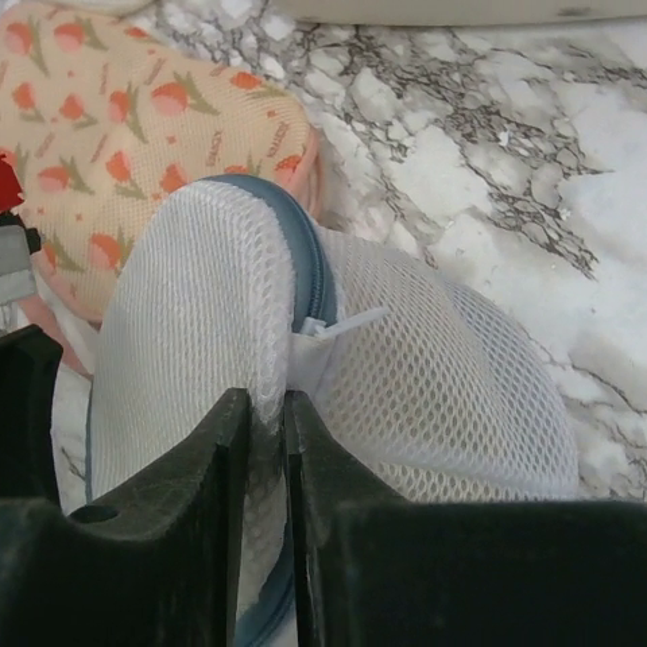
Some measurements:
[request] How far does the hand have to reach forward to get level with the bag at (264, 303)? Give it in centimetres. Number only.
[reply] 1.7
